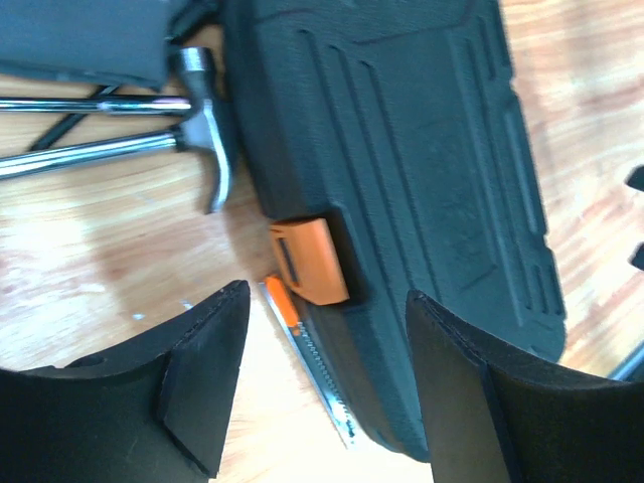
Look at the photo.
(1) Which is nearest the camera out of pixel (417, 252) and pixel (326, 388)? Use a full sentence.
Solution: Out of pixel (417, 252) and pixel (326, 388), closest to the camera is pixel (417, 252).
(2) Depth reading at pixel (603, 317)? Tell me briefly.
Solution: The camera is separated from pixel (603, 317) by 37.3 cm.
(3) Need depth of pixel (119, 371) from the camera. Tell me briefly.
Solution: The camera depth at pixel (119, 371) is 6.5 cm.
